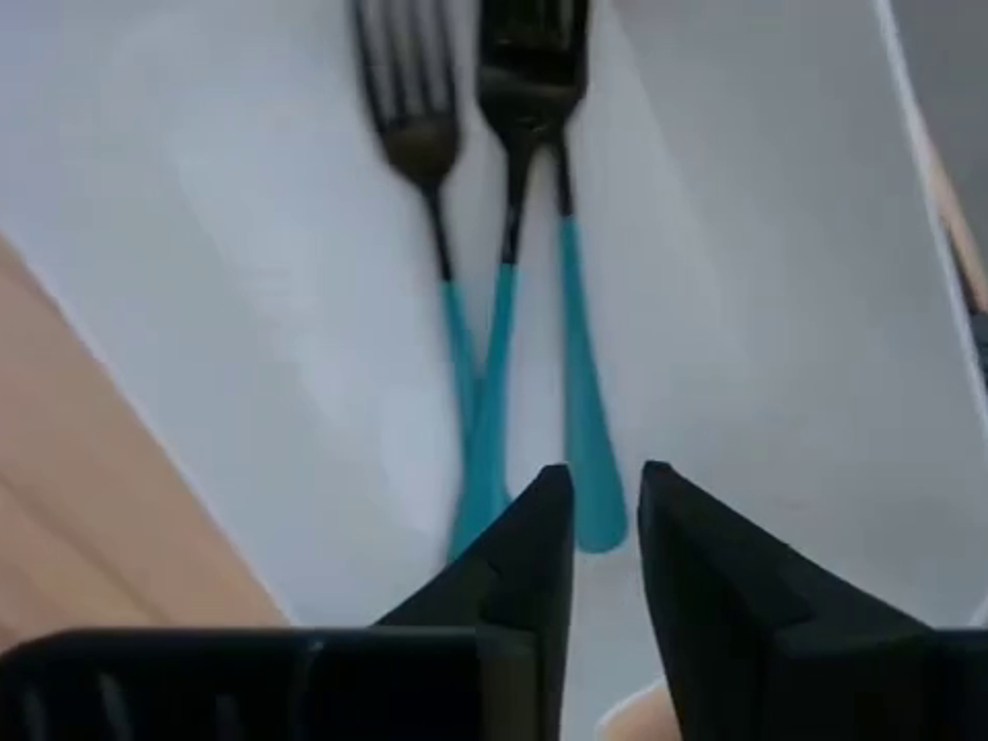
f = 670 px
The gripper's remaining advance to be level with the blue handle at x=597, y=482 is 74 mm.
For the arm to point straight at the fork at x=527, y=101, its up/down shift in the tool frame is 61 mm up.
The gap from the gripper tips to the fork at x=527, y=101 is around 100 mm.
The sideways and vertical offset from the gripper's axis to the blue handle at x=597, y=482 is 4 mm to the right and 42 mm down.
